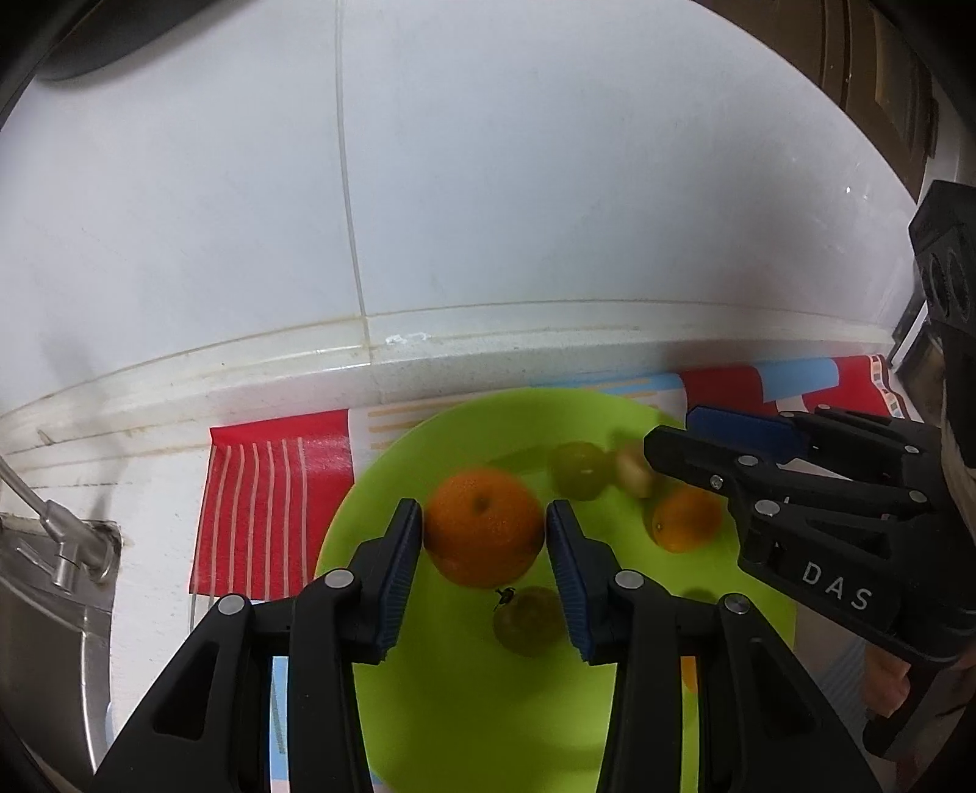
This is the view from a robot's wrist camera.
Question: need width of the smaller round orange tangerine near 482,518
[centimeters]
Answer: Approx. 3.5 centimeters.

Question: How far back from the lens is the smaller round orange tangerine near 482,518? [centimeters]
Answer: Approx. 9.7 centimeters.

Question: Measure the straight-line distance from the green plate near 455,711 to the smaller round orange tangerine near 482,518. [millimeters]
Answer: Approx. 86 millimeters.

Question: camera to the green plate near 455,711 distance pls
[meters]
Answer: Approx. 0.108 meters.

